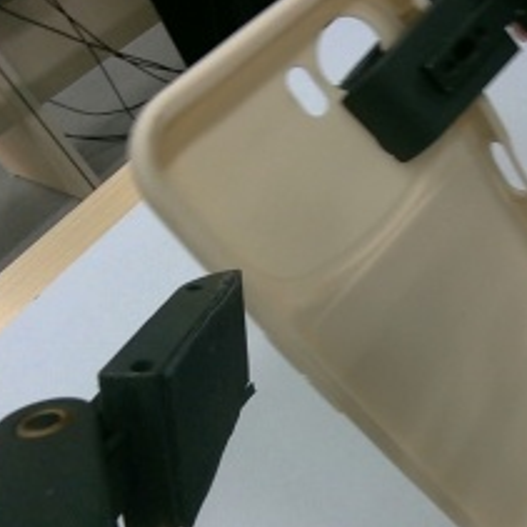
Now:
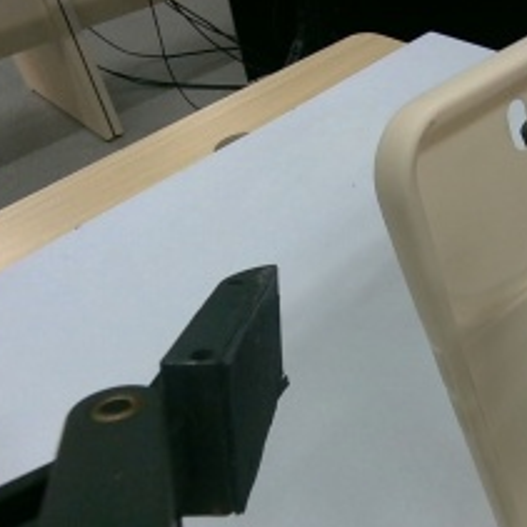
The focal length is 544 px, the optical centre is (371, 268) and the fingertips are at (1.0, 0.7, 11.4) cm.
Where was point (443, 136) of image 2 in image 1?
[201, 129]
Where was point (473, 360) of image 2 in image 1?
[327, 341]
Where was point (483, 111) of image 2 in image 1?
[249, 89]
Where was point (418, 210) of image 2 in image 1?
[185, 216]
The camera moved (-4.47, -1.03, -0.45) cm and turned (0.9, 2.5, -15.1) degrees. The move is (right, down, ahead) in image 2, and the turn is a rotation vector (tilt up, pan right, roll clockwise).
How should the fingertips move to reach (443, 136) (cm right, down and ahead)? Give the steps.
Same point in image 1: (201, 129)
Lens distortion: small
Corrected for the turn = (201, 129) rotated by (-0.9, -2.5, 15.1) degrees = (217, 93)
Parallax in x = 217 − 443 = -226 px
Pixels from centre = 217 − 371 = -154 px
Depth = (focal length × move right − pixels from centre × move ahead) / parallax = (544 × (-4.47) − (-154) × (-0.45)) / (-226) = (-2431.68 − 69.3) / (-226) = -2500.98 / (-226) = 11.1 cm
Right of the camera = (x − centre x) × depth / focal length = (443 − 371) × 11.1 / 544 = 1.5 cm
Down from the camera = (y − centre y) × depth / focal length = (136 − 268) × 11.1 / 544 = -2.7 cm
From the fingertips = (right, down, depth) − fingertips = (1.5, -2.7, 11.1) − (1.0, 0.7, 11.4) = (0.5, -3.4, -0.3) cm
Is that point where the fingertips would close? no
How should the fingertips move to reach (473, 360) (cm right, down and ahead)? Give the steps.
Same point in image 1: (327, 341)
Lens distortion: small
Corrected for the turn = (327, 341) rotated by (-0.9, -2.5, 15.1) degrees = (284, 333)
Parallax in x = 284 − 473 = -189 px
Pixels from centre = 284 − 371 = -87 px
Depth = (focal length × move right − pixels from centre × move ahead) / parallax = (544 × (-4.47) − (-87) × (-0.45)) / (-189) = (-2431.68 − 39.15) / (-189) = -2470.83 / (-189) = 13.1 cm
Right of the camera = (x − centre x) × depth / focal length = (473 − 371) × 13.1 / 544 = 2.5 cm
Down from the camera = (y − centre y) × depth / focal length = (360 − 268) × 13.1 / 544 = 2.2 cm
From the fingertips = (right, down, depth) − fingertips = (2.5, 2.2, 13.1) − (1.0, 0.7, 11.4) = (1.5, 1.5, 1.7) cm
Is that point where the fingertips would close? no
